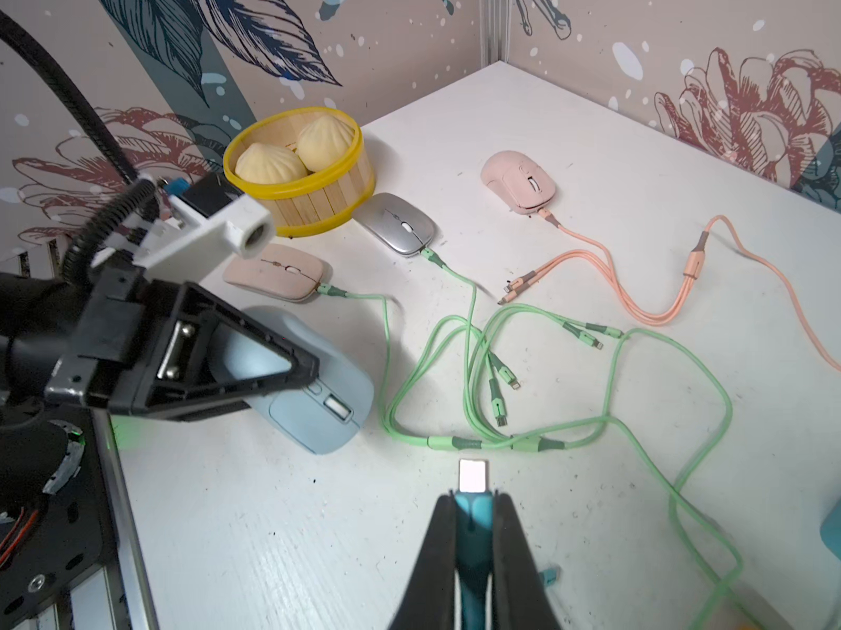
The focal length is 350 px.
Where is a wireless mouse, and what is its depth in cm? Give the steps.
Pixel: (281, 274)
Edge pixels: (267, 295), (281, 245)
Apparent size = sqrt((281 - 267)^2 + (295 - 245)^2) = 52 px
Physical size ≈ 5.5 cm
Depth = focal length * physical size / apparent size = 350 * 5.5 / 52 = 37.0 cm
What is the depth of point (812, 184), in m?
0.448
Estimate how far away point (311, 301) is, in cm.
37.4
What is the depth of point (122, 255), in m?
0.184
